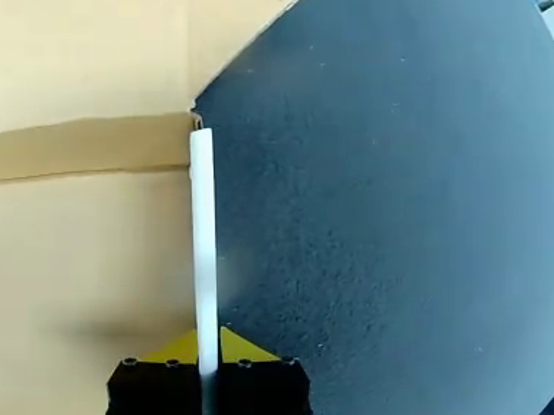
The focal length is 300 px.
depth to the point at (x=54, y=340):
8.8 centimeters.
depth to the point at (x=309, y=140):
11.7 centimeters.
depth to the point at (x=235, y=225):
10.8 centimeters.
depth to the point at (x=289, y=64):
11.8 centimeters.
